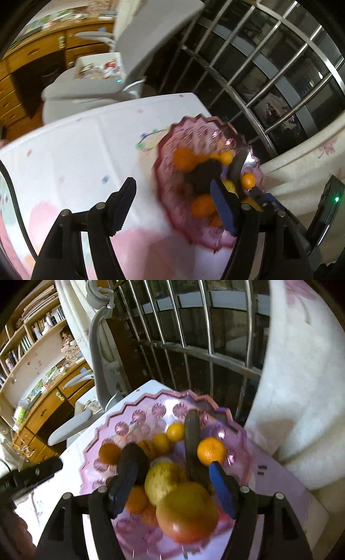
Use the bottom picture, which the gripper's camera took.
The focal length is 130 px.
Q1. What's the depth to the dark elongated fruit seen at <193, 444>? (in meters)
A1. The camera is 0.203 meters from the dark elongated fruit seen at <193, 444>.

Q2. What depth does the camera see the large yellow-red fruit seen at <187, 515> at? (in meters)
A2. I'd estimate 0.094 meters.

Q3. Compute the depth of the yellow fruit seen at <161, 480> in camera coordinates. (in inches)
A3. 6.2 inches or so.

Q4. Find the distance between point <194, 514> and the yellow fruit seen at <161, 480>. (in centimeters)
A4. Around 7.1 centimeters.

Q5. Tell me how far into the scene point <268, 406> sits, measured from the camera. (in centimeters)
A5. About 14.6 centimeters.

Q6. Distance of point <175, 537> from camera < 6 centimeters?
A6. nope

